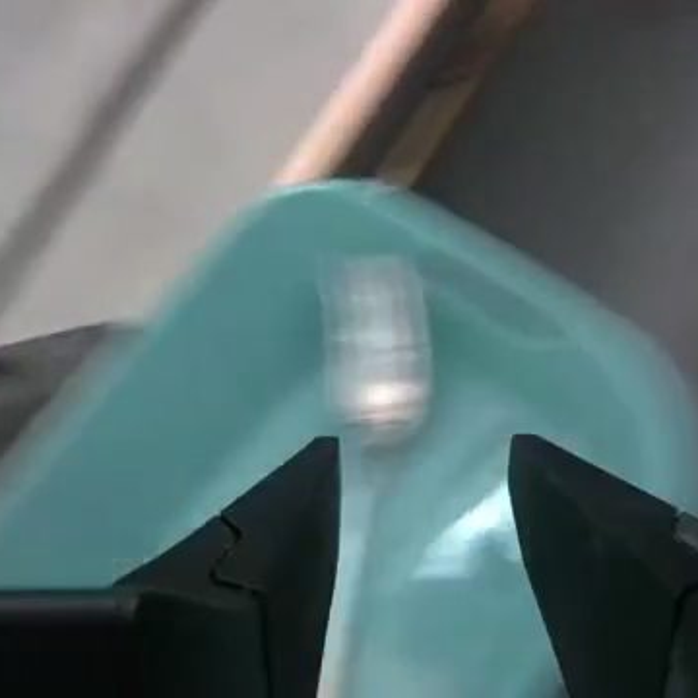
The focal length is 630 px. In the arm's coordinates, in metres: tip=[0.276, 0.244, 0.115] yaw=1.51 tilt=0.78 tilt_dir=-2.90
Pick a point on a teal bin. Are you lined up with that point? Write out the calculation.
Teal bin: pixel (227, 446)
Going straight down, the gripper lands at: (493, 533)
Offset right in the image ≈ -0.094 m
Offset up in the image ≈ 0.033 m
Image right, in the arm's axes = (cos(yaw), sin(yaw)) = (cos(1.51), sin(1.51)) = (0.061, 0.998)
Image up, in the arm's axes = (-sin(yaw), cos(yaw)) = (-0.998, 0.061)
Move = offset right × image right + offset up × image up = -0.094 × (0.061, 0.998) + 0.033 × (-0.998, 0.061) = (-0.039, -0.092) m
Goal = tip + move = (0.276, 0.244) + (-0.039, -0.092) = (0.237, 0.152) m
Length of the move = √((-0.039)² + (-0.092)²) = 0.100 m
Lined up (within 0.02 m)? 0.100 ≥ 0.02, so no
